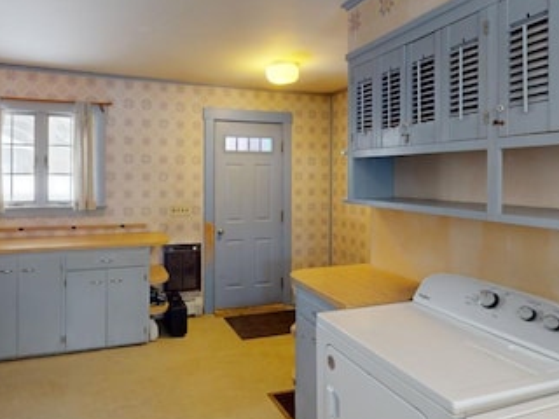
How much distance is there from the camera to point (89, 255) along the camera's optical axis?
3664mm

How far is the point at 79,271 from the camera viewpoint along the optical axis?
362 centimetres

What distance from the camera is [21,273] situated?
11.2 feet

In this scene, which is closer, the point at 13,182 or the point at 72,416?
the point at 72,416

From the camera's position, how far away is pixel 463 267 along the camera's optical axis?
7.46 ft

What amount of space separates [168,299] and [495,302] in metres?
3.25

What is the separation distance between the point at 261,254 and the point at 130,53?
8.45ft

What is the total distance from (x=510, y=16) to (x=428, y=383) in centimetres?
131

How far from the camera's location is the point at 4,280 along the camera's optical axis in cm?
335

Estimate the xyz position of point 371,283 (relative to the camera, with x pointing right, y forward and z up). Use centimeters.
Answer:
(50, 255, -42)

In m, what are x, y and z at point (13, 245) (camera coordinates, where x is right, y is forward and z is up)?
(-2.23, 3.53, -0.30)

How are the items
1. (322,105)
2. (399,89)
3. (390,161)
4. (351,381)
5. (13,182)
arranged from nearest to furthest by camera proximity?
1. (351,381)
2. (399,89)
3. (390,161)
4. (13,182)
5. (322,105)

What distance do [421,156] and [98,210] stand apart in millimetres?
3122

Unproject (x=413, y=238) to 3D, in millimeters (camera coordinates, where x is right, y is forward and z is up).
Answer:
(739, 2617, -169)

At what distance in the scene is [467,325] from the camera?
1.82 m

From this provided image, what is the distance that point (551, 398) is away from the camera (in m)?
1.31

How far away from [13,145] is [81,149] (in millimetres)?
619

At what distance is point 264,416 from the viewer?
9.06ft

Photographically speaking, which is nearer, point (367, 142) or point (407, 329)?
point (407, 329)

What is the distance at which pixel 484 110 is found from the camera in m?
1.81

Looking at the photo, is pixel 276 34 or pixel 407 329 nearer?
pixel 407 329

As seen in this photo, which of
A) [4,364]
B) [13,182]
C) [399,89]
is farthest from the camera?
[13,182]

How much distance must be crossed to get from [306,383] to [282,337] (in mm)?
1836
